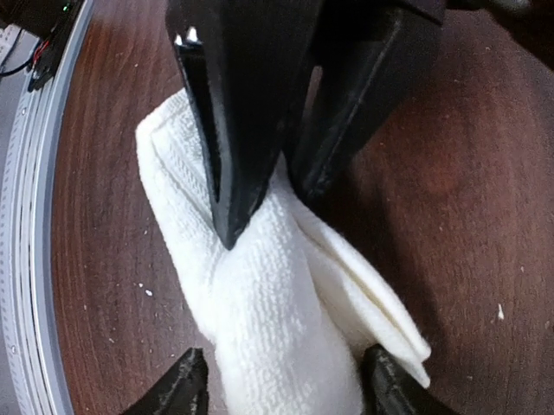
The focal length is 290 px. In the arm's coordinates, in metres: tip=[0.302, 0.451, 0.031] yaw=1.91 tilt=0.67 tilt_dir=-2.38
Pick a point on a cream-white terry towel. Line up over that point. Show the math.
Cream-white terry towel: pixel (291, 306)
Where the gripper would land: (286, 362)
Gap right in the image: about 0.010 m
Gap up in the image: about 0.025 m
Image right, in the arm's axes = (cos(yaw), sin(yaw)) = (cos(1.91), sin(1.91)) = (-0.333, 0.943)
Image up, in the arm's axes = (-sin(yaw), cos(yaw)) = (-0.943, -0.333)
Move = gap right * image right + gap up * image up = 0.010 * (-0.333, 0.943) + 0.025 * (-0.943, -0.333) = (-0.027, 0.001) m
Goal = tip + move = (0.302, 0.451) + (-0.027, 0.001) = (0.275, 0.452) m
Length of the move = sqrt((-0.027)^2 + 0.001^2) = 0.027 m
Lined up to begin with (within 0.02 m)? 0.027 >= 0.02, so no
